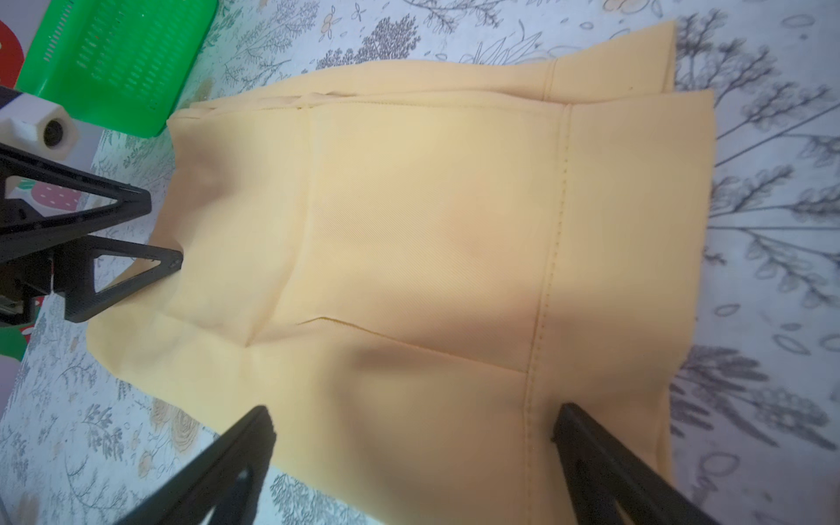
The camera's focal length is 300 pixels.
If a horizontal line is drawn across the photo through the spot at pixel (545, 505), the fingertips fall above it.
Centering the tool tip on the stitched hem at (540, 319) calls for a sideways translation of 4.5 cm to the right.
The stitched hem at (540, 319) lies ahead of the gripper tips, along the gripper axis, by 2.5 cm.
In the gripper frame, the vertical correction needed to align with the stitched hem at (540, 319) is 2.1 cm up.
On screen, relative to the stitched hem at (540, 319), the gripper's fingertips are lower.
